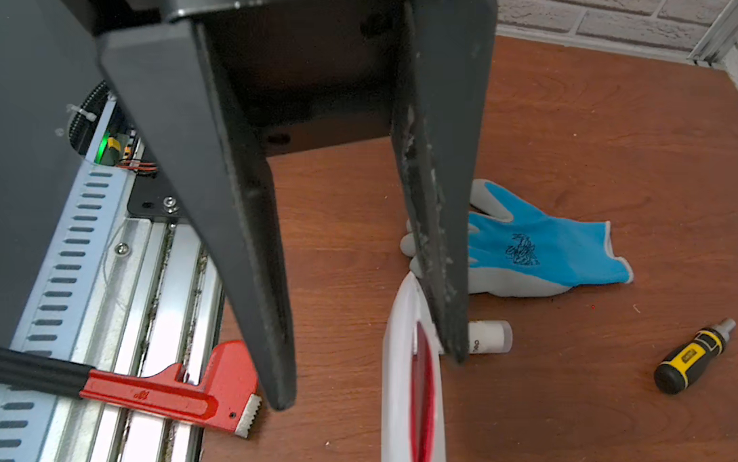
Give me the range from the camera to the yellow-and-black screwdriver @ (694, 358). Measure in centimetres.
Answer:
37.6 centimetres
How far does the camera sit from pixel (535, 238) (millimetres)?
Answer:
445 millimetres
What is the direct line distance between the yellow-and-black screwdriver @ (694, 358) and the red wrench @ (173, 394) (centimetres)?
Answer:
42.7 centimetres
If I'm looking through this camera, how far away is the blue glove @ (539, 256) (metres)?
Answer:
0.435 metres
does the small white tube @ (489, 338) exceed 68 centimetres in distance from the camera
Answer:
no
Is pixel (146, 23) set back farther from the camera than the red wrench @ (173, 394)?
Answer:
no
